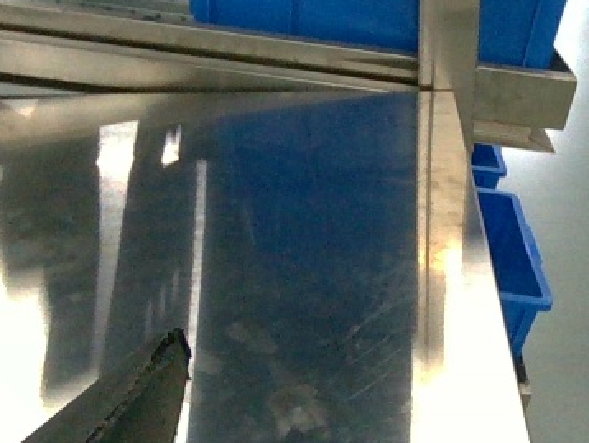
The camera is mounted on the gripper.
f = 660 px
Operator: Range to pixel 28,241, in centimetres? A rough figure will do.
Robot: 52cm
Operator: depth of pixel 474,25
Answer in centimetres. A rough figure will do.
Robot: 68cm
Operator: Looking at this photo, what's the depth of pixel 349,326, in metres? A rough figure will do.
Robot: 0.41m
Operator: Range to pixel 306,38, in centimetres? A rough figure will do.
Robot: 79cm
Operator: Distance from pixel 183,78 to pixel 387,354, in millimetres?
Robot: 499mm
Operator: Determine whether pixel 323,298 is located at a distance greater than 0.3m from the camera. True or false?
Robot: true
